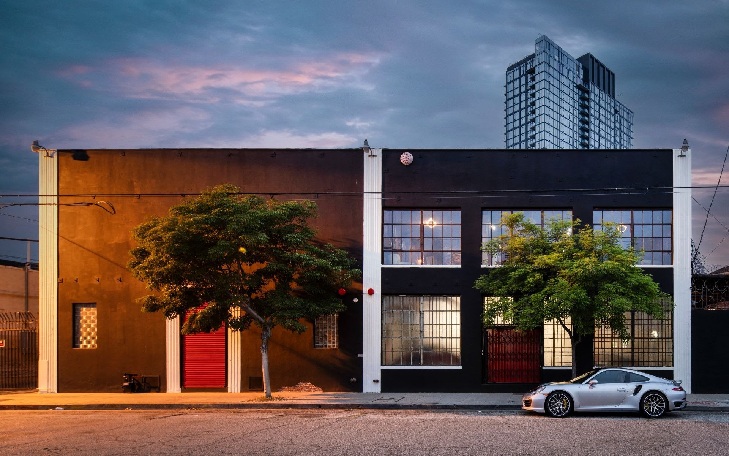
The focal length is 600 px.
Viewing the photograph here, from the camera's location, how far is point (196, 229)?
17.3m

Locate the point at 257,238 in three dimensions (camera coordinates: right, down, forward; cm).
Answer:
(-302, 31, 1702)

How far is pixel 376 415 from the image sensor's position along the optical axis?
51.4 feet

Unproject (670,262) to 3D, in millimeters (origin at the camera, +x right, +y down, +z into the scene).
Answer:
(10432, 1159, 20547)

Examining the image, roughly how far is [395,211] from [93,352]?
463 inches

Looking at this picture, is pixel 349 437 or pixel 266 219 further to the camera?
pixel 266 219

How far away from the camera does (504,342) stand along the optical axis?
67.6 feet

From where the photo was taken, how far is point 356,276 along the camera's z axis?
20438 mm

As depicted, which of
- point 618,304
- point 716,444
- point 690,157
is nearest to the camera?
point 716,444

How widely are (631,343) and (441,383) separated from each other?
655 cm

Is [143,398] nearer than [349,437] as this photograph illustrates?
No

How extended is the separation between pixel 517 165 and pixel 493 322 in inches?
219

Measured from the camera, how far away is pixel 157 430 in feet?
44.8

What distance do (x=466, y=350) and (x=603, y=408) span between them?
611 cm

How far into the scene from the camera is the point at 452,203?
2114cm

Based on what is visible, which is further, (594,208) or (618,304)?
(594,208)

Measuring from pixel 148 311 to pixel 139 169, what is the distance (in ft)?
19.2

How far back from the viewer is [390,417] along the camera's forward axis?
15.4m

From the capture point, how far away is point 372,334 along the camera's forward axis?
20.7 m

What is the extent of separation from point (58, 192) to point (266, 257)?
29.8 feet

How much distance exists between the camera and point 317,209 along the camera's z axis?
2038cm

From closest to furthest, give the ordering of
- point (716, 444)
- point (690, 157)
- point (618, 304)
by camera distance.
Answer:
1. point (716, 444)
2. point (618, 304)
3. point (690, 157)

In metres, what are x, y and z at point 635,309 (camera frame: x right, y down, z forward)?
(8.10, 2.44, 17.98)
